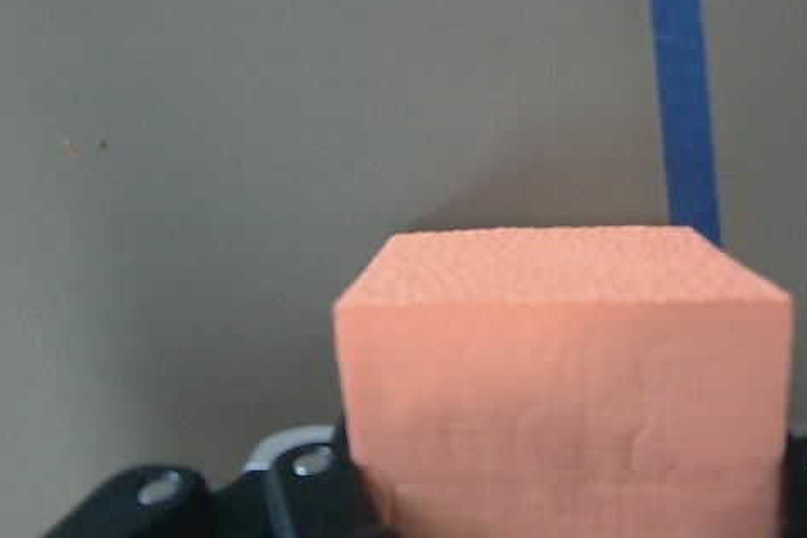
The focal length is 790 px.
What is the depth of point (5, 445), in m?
0.179
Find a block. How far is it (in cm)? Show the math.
Pixel: (565, 394)
Edge pixels: (346, 416), (784, 416)
Span in the image = 784 - 346 = 438 px
Actual span: about 5.8 cm
Distance = focal length * actual span / span in the image = 790 * 5.8 / 438 = 10.5 cm
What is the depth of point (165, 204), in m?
0.170
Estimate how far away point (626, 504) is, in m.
0.106
